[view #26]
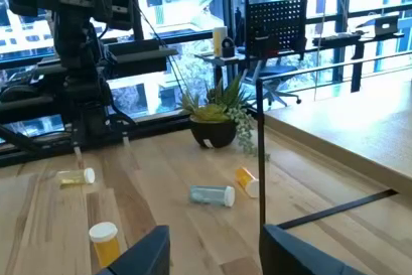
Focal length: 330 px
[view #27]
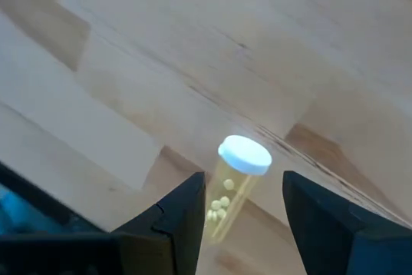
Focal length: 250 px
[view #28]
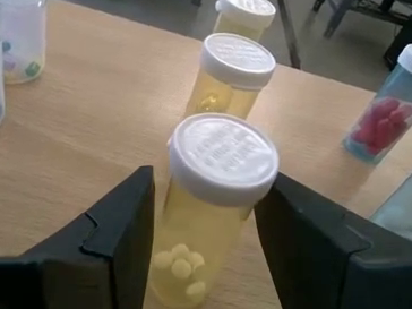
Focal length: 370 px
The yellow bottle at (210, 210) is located 3 cm from the end effector's fingertips.
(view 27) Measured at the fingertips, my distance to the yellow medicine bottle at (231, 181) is 4 cm.
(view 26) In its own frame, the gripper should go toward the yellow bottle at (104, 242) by 9 cm to the left and 11 cm down.
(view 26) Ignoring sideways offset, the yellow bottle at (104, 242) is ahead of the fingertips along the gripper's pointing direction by 18 cm.
